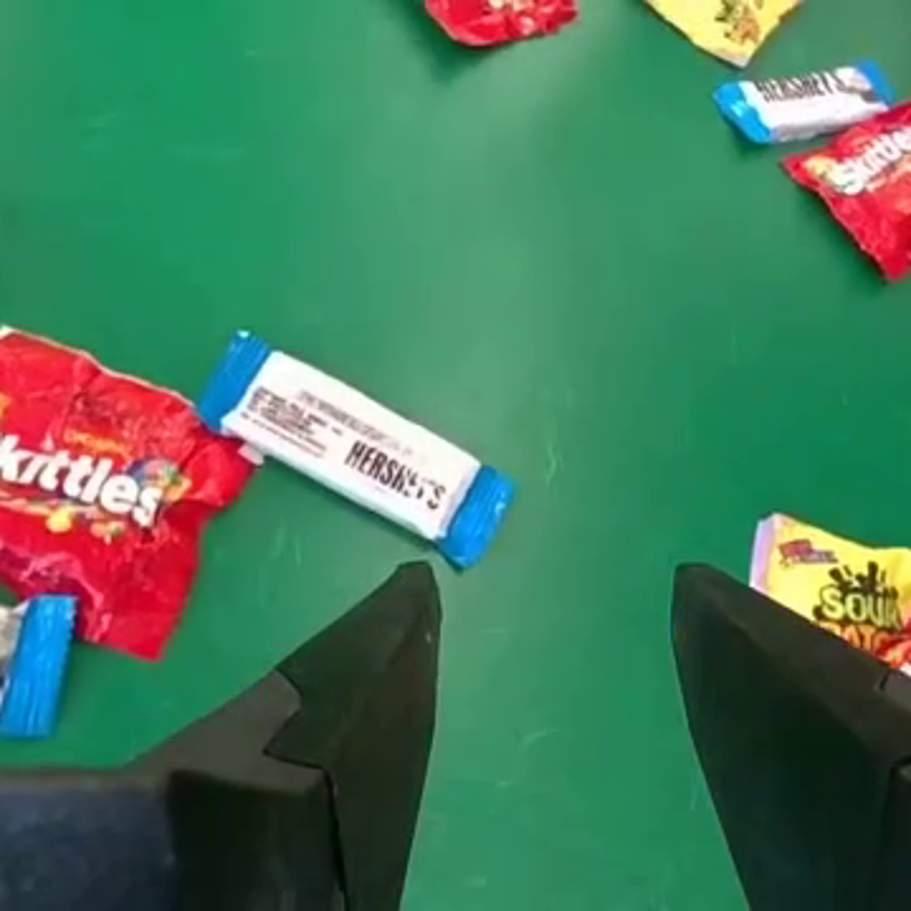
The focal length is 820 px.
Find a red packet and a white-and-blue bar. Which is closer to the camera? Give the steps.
Red packet: at (56, 482), depth ≈ 21.5 cm
White-and-blue bar: at (355, 451), depth ≈ 24.2 cm
Depths: 21.5 < 24.2
Closer: red packet
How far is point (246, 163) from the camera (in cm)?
28.0
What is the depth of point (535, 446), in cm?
26.8
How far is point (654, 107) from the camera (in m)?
0.342
